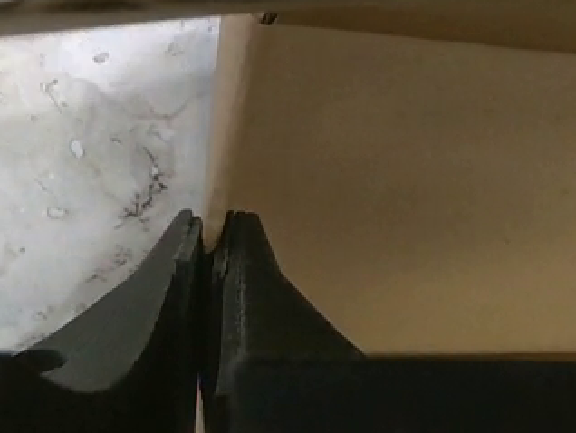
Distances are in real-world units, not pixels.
dist the point at (464,158) to the point at (314,390):
16.8 cm
dist the point at (426,321) to the point at (528,279):
3.1 cm
dist the point at (252,122) to the point at (243,153):
0.8 cm
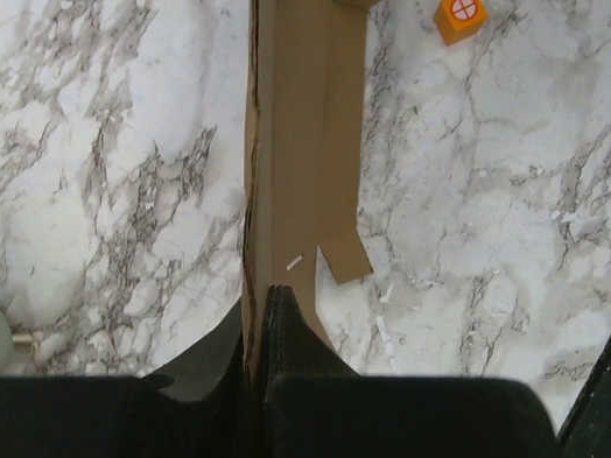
dist the point at (487,190) to the point at (325,262):
14.9 cm
dist the point at (285,400) to the point at (485,337):
39.1 cm
dist the point at (194,253) to the point at (181,11):
21.9 cm
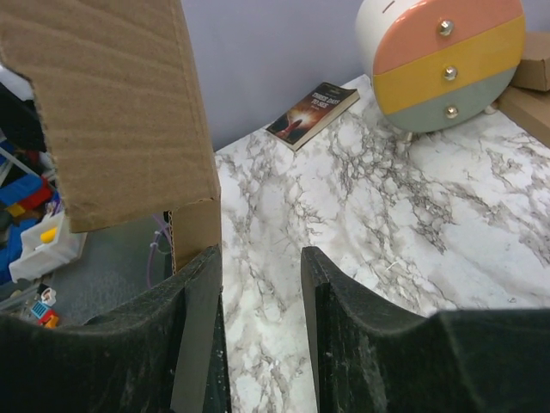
dist the point at (465,85) to the point at (1,101):
72.3 cm
dist the point at (485,212) to the point at (479,31):
26.9 cm
dist the point at (302,347) to the point at (339,109):
54.7 cm
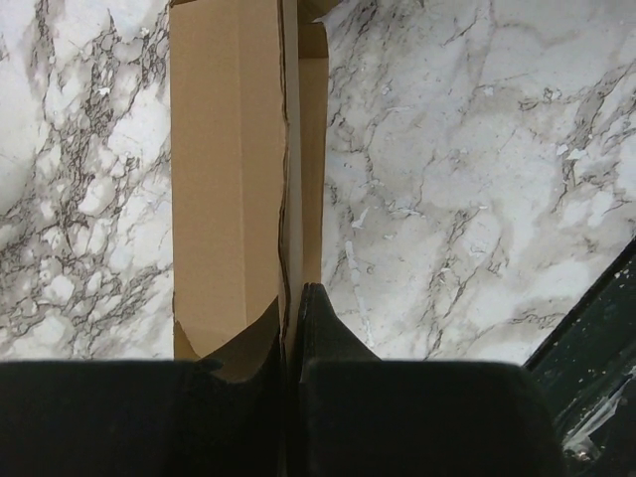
dist the point at (135,460) to the point at (593,234):
34.0 cm
dist the point at (478,214) to the point at (325,170):
12.0 cm
dist the point at (194,462) to the point at (95,285):
35.4 cm
